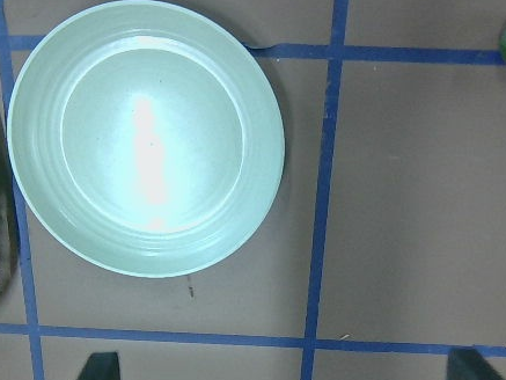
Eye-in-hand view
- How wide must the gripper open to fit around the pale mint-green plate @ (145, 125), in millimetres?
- 194 mm
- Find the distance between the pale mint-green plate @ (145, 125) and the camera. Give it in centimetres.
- 39.6 cm
